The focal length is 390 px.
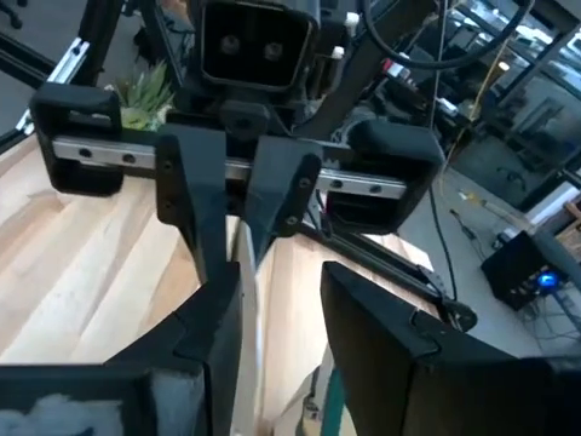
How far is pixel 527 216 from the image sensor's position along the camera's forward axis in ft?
15.720

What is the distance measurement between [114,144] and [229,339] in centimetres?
13.2

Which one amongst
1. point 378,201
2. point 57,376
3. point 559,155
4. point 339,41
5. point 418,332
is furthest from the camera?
point 559,155

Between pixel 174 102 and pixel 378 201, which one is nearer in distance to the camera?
pixel 174 102

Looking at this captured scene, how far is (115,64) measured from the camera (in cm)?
53.3

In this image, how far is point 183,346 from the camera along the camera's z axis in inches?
2.41

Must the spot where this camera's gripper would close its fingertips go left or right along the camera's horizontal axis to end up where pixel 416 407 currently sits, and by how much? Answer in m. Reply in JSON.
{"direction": "right", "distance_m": 0.019}

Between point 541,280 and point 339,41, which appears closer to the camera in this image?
point 339,41

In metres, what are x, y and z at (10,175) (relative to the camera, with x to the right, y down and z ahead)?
(-0.315, -0.048, 0.412)

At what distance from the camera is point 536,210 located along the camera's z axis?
4.717 meters

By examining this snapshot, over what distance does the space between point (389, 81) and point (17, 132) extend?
11.668ft

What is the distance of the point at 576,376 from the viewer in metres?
0.039

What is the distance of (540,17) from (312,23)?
4.950 m

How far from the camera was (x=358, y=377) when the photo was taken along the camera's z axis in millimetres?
83

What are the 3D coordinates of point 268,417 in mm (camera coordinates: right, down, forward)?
(-23, 196, 388)

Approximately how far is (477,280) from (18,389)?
3.600m

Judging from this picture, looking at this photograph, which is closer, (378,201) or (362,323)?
(362,323)

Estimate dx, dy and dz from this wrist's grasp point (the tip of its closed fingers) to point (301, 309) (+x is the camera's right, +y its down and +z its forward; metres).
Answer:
(0.014, 0.105, 0.426)

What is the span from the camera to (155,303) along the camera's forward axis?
407 mm

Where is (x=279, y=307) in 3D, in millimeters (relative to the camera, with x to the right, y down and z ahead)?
(-16, 115, 515)

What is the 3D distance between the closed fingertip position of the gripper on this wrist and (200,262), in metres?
0.048

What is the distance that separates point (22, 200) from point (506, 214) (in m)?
5.042

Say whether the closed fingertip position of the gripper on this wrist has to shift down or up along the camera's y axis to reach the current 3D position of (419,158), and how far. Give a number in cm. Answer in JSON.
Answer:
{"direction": "up", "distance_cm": 4.5}

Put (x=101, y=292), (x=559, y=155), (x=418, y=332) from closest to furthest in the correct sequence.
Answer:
(x=418, y=332) < (x=101, y=292) < (x=559, y=155)

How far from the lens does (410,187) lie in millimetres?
198

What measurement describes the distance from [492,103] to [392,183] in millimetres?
4887

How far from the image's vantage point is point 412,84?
3.600m
